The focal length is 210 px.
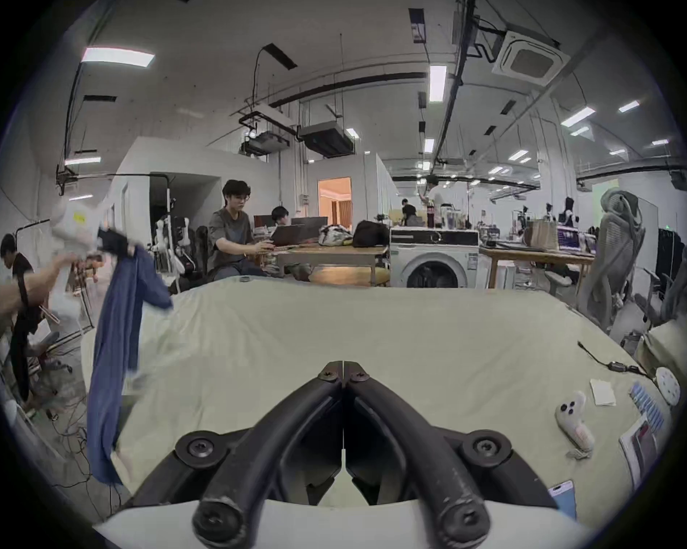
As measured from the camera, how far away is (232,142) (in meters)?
5.160

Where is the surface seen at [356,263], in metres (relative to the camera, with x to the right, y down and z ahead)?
(0.082, -0.069, 1.320)

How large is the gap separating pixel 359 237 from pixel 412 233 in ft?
1.111

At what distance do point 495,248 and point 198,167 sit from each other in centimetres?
543.5

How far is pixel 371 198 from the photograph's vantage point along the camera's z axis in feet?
19.518

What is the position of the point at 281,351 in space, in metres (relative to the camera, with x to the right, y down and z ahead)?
(-0.161, 0.201, 0.497)

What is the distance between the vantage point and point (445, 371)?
0.388 metres

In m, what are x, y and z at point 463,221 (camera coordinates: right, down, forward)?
(0.826, -0.363, 1.242)

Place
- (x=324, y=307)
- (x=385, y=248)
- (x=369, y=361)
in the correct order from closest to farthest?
(x=369, y=361), (x=324, y=307), (x=385, y=248)

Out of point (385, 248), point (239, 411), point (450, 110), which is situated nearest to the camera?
point (239, 411)

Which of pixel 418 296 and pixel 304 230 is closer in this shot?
pixel 418 296

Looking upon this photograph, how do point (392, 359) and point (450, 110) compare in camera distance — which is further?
point (450, 110)

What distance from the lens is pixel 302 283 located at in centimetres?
115.8

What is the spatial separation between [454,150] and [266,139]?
23.033 feet

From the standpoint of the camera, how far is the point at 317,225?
5.444 feet

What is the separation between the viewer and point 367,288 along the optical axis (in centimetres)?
105.6

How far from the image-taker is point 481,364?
0.384 m

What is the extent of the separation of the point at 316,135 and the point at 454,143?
5.833 m

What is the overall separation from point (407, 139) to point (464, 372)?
9.118 m

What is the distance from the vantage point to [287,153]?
5.589m

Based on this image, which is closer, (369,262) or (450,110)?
(369,262)

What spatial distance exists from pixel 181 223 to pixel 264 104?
109.55 inches

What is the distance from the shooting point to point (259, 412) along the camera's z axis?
29.8cm
